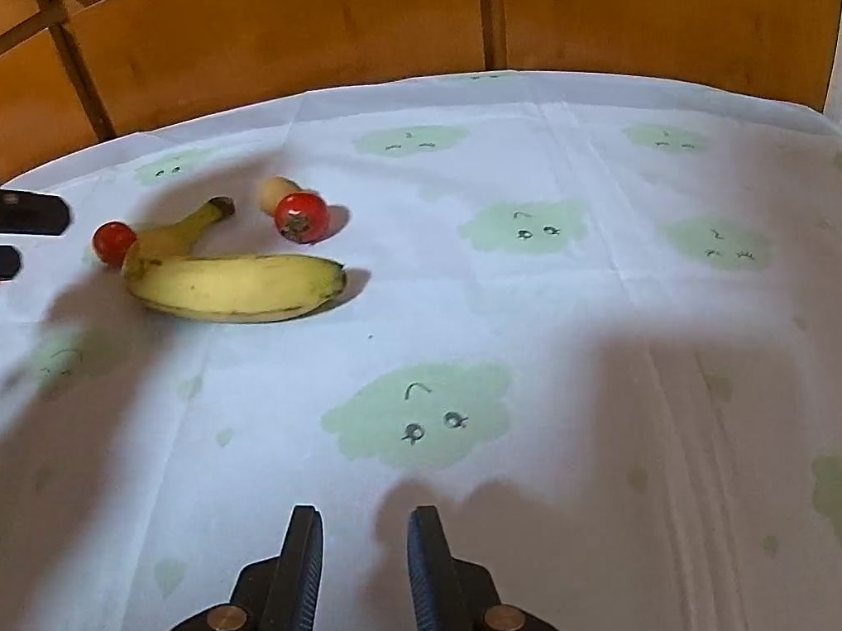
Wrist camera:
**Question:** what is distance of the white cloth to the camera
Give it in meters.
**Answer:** Approximately 0.16 m.

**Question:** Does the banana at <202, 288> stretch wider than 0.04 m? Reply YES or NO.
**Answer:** NO.

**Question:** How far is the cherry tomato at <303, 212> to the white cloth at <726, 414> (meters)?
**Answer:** Approximately 0.21 m.

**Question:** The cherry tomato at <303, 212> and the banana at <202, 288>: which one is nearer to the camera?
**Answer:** The banana.

